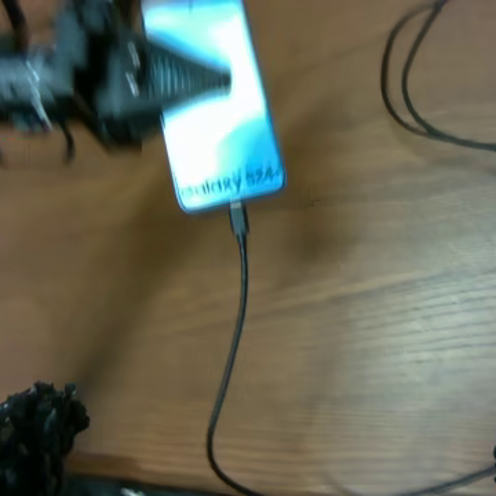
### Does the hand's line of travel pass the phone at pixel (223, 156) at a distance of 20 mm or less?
No

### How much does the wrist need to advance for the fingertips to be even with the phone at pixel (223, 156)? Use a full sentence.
Counting only the direction the gripper points, the phone at pixel (223, 156) is ahead of the jaw tips by 24.4 cm.

